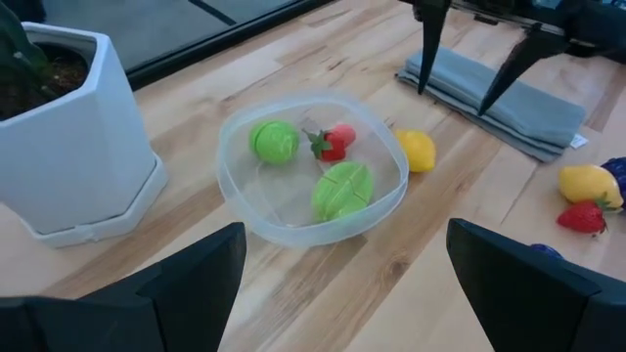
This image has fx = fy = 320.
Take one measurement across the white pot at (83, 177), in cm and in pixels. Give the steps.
Actual size ≈ 17.7 cm
Edge pixels: (83, 31), (83, 241)
Size in pixels = 241 − 31 = 210 px
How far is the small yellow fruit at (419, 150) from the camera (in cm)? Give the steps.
Actual size ≈ 4.7 cm
Edge pixels: (411, 130), (427, 170)
Size in pixels = √((427 − 411)² + (170 − 130)²) = 43 px
Depth = focal length × actual size ÷ size in pixels = 320 × 4.7 ÷ 43 = 35.0 cm
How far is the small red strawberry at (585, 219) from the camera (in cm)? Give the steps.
Actual size ≈ 3.2 cm
Edge pixels: (584, 200), (587, 232)
Size in pixels = √((587 − 584)² + (232 − 200)²) = 32 px
Depth = focal length × actual size ÷ size in pixels = 320 × 3.2 ÷ 32 = 32.0 cm
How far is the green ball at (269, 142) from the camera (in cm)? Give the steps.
Actual size ≈ 5.1 cm
Edge pixels: (249, 142), (298, 142)
Size in pixels = 298 − 249 = 49 px
Depth = focal length × actual size ÷ size in pixels = 320 × 5.1 ÷ 49 = 33.3 cm
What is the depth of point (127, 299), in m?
0.057
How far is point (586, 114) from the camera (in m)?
0.439
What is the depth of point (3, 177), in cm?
20.8
